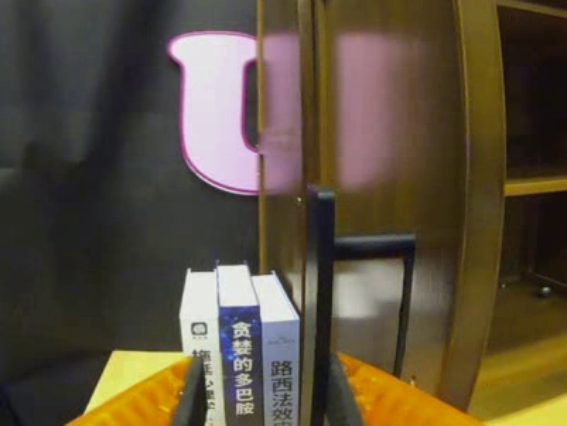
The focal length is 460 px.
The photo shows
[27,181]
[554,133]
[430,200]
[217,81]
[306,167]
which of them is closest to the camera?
[430,200]

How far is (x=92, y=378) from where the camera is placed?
642mm

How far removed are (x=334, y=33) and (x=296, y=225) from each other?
190 mm

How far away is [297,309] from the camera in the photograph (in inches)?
16.48

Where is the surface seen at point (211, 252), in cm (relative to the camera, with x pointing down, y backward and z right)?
(7.3, -70.9, -11.3)

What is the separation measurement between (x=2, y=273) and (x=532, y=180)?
0.65 meters

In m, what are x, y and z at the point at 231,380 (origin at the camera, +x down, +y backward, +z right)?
(0.183, -0.407, -0.047)

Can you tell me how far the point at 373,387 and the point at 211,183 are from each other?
590 millimetres

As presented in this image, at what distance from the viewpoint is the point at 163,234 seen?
678 mm

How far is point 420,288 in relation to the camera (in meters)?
0.17

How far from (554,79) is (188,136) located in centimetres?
66.6

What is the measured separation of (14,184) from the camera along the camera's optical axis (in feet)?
1.61

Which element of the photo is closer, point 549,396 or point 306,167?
point 306,167

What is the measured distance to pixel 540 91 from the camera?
2.434 ft

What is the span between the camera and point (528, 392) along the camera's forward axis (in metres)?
0.57

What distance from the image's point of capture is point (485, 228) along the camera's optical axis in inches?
5.43

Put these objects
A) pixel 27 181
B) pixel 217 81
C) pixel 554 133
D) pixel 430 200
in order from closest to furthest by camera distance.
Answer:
pixel 430 200
pixel 27 181
pixel 217 81
pixel 554 133

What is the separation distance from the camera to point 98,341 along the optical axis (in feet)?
2.17

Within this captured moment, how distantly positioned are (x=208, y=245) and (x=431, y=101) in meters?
0.58

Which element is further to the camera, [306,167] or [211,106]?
[211,106]

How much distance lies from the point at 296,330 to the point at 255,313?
0.145ft

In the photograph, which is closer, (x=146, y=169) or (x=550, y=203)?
(x=146, y=169)

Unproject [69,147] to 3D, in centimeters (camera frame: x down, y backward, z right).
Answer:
(-9.2, -55.0, -28.5)
